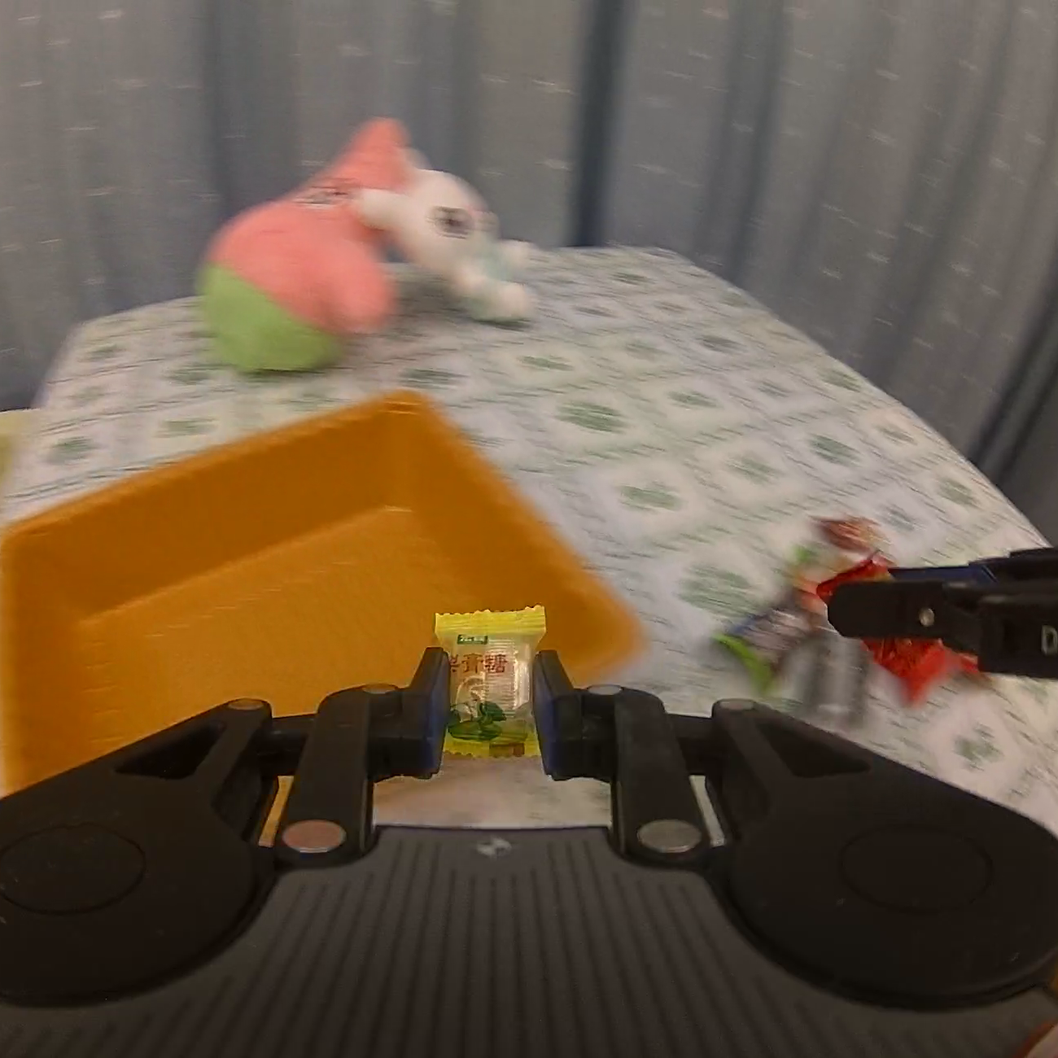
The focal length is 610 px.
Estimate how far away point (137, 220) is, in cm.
67.8
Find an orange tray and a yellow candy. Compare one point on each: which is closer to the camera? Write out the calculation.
Orange tray: pixel (249, 562), depth: about 33.9 cm
Yellow candy: pixel (489, 680), depth: about 13.6 cm
Compare the depths: 13.6 < 33.9
Answer: yellow candy
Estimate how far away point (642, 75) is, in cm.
65.3
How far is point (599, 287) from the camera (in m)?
0.66
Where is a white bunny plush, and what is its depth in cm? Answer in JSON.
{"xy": [452, 237], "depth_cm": 48.5}
